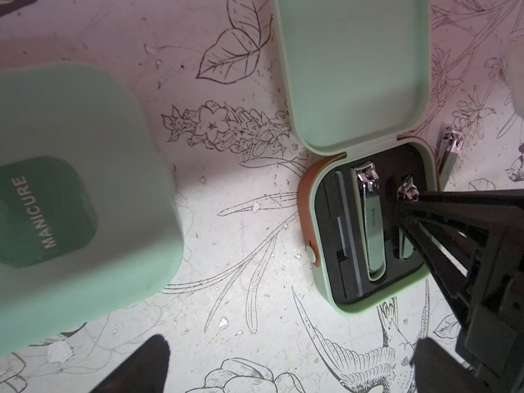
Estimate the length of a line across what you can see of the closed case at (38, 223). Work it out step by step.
Physical size ≈ 10.8 cm
Edges: (17, 68), (54, 335)
Size in the image = √((54 - 17)² + (335 - 68)²) = 270 px
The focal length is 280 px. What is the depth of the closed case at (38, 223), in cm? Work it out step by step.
Depth = focal length × physical size / size in the image = 280 × 10.8 / 270 = 11.2 cm
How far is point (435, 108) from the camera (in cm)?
22.6
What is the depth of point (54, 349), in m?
0.15
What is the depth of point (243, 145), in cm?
17.4
